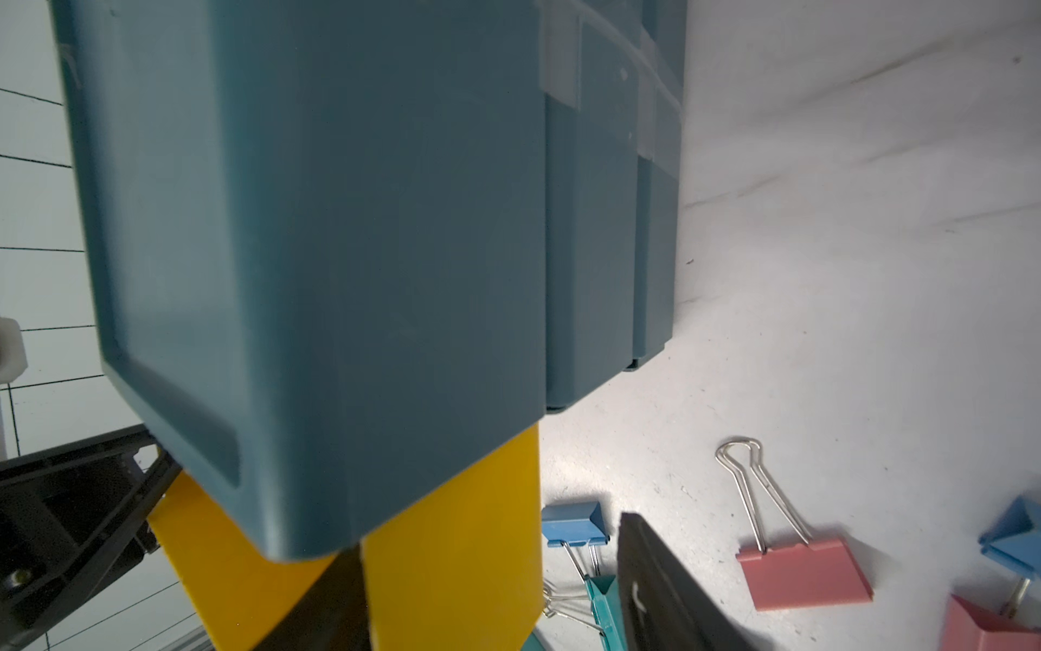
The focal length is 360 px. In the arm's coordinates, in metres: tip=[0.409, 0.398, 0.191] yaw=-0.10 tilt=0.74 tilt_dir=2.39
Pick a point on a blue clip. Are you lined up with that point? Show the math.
Blue clip: at (572, 523)
Spot straight below the gripper: (541, 506)
Error right in the picture ≈ -0.058 m, ignoring height (the point only appears right of the landing spot because of the viewpoint)
Error up in the picture ≈ -0.087 m
Picture right, in the arm's axes = (cos(yaw), sin(yaw)) = (cos(-0.10), sin(-0.10)) = (0.995, -0.100)
Picture up, in the arm's axes = (-sin(yaw), cos(yaw)) = (0.100, 0.995)
Move = error right * picture right + error up * picture up = -0.058 * (0.995, -0.100) + (-0.087) * (0.100, 0.995) = (-0.066, -0.081) m
New position = tip + move = (0.409, 0.398) + (-0.066, -0.081) = (0.343, 0.317) m
Distance to move = sqrt((-0.066)^2 + (-0.081)^2) = 0.104 m
Lined up (within 0.02 m)? 0.104 >= 0.02, so no
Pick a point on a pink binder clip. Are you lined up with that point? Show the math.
Pink binder clip: at (811, 573)
Spot straight below the gripper: (541, 506)
Error right in the picture ≈ 0.073 m
Error up in the picture ≈ -0.070 m
Picture right, in the arm's axes = (cos(yaw), sin(yaw)) = (cos(-0.10), sin(-0.10)) = (0.995, -0.100)
Picture up, in the arm's axes = (-sin(yaw), cos(yaw)) = (0.100, 0.995)
Move = error right * picture right + error up * picture up = 0.073 * (0.995, -0.100) + (-0.070) * (0.100, 0.995) = (0.066, -0.077) m
New position = tip + move = (0.409, 0.398) + (0.066, -0.077) = (0.475, 0.321) m
Distance to move = sqrt(0.066^2 + (-0.077)^2) = 0.101 m
Lined up (within 0.02 m)? 0.101 >= 0.02, so no
